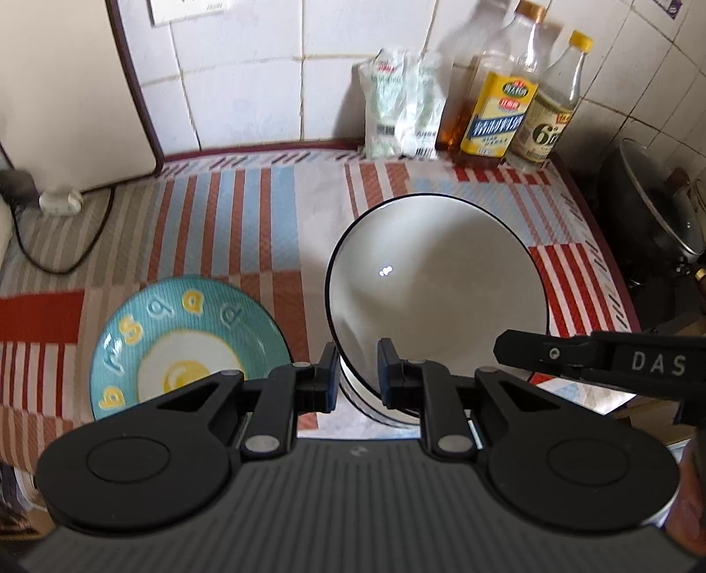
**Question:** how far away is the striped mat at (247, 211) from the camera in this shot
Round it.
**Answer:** About 0.37 m.

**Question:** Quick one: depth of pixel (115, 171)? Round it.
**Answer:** About 0.35 m.

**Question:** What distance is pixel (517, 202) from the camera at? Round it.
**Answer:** About 0.42 m.

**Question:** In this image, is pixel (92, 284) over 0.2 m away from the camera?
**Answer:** Yep.

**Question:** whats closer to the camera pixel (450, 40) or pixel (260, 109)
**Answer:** Pixel (450, 40).

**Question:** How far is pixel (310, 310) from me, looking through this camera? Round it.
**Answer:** About 0.32 m.

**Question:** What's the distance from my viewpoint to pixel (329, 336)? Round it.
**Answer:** About 0.31 m.

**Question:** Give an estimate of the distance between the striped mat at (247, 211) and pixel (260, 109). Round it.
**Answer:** About 0.14 m.

